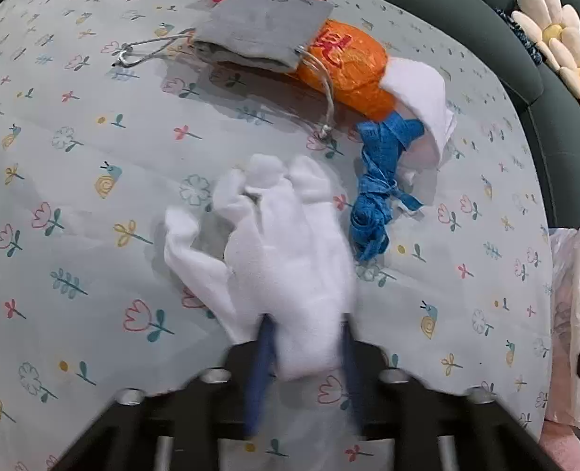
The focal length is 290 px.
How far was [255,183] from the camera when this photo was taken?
0.448 ft

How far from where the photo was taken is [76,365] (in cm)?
9.9

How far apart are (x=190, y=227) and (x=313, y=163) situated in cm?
7.4

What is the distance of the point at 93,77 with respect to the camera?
14.3cm

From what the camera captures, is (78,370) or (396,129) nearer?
(78,370)

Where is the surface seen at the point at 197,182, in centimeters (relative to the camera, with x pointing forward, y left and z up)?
(14.1, 4.7, 2.7)

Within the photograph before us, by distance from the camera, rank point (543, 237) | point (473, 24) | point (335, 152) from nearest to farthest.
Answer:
point (335, 152) → point (543, 237) → point (473, 24)

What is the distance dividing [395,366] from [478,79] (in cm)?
34.6

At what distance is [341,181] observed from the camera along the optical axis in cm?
16.3

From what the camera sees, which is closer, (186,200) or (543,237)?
(186,200)

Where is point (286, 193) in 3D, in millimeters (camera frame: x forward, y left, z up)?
(132, 2, 19)

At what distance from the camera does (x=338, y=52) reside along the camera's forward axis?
154 millimetres

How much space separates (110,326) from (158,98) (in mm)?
131

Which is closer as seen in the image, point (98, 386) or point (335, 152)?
point (98, 386)

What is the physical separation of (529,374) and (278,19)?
33.2cm

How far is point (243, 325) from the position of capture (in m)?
0.118

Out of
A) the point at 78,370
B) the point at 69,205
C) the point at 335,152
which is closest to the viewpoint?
the point at 78,370

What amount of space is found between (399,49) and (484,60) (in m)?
0.616

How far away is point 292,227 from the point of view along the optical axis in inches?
4.81

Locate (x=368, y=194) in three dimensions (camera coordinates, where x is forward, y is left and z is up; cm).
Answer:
(15.2, -4.2, 2.3)

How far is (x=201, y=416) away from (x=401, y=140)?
0.514 ft

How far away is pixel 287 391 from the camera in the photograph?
0.400 feet

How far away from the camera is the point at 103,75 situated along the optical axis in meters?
0.145
